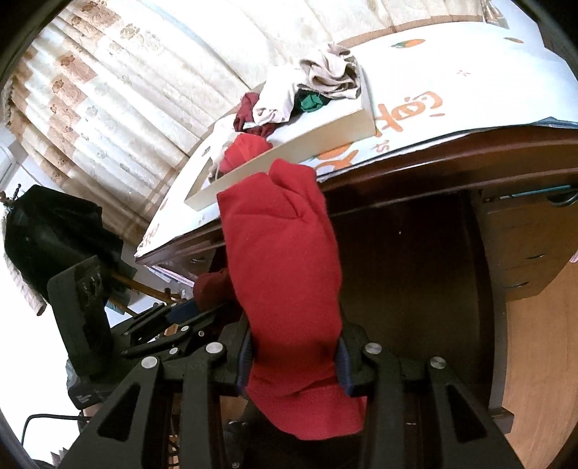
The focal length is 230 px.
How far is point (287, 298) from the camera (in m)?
0.087
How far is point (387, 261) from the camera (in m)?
0.278
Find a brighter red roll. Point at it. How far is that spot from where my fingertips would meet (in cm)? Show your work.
Where the fingertips would meet: pixel (293, 310), depth ≈ 12.9 cm
Brighter red roll: pixel (285, 260), depth ≈ 8.9 cm
Forward = object depth − fingertip depth = 8.9 − 12.9 = -4.0 cm
Right of the fingertips ≈ -0.4 cm
Down from the fingertips ≈ -3.2 cm
Total distance = √(forward² + right² + down²) = √((-4.0)² + (-0.4)² + (-3.2)²) = 5.1 cm
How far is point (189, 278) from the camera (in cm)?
71.2
